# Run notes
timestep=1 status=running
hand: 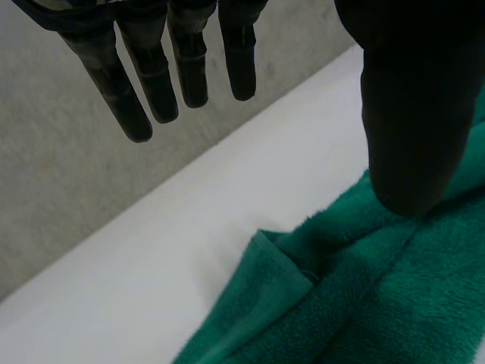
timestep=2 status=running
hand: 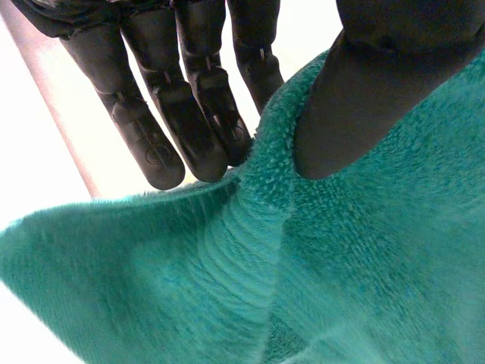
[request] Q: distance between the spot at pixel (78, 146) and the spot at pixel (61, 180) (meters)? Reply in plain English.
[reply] The distance separating the spot at pixel (78, 146) and the spot at pixel (61, 180) is roughly 0.105 metres.
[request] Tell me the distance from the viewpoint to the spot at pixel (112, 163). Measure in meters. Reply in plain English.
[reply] Measured from the camera, the spot at pixel (112, 163) is 0.714 metres away.
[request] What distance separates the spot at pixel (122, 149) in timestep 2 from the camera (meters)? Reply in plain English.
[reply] The spot at pixel (122, 149) in timestep 2 lies at roughly 0.728 metres from the camera.
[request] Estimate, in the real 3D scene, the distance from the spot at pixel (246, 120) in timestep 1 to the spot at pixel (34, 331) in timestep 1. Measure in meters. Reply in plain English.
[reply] Going straight from the spot at pixel (246, 120) in timestep 1 to the spot at pixel (34, 331) in timestep 1 covers 0.553 metres.
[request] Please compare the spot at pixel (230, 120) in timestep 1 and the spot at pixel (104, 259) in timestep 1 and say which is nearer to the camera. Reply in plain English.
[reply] Weighing the spot at pixel (230, 120) in timestep 1 against the spot at pixel (104, 259) in timestep 1 for camera distance, the nearer is the spot at pixel (104, 259) in timestep 1.
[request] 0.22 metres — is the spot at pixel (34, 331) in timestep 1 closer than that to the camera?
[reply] nope
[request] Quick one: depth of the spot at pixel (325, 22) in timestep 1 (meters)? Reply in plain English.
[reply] Seen from the camera, the spot at pixel (325, 22) in timestep 1 lies at a depth of 0.736 metres.
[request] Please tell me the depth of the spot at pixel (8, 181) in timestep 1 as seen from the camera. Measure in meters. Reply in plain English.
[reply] The camera is separated from the spot at pixel (8, 181) in timestep 1 by 0.553 metres.
